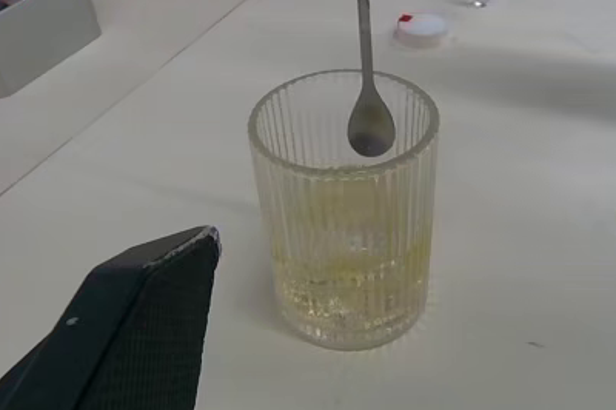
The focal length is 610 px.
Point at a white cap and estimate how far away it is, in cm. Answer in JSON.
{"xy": [418, 31], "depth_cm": 46.5}
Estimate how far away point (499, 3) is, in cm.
50.6
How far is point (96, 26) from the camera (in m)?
0.484
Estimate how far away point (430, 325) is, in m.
0.256
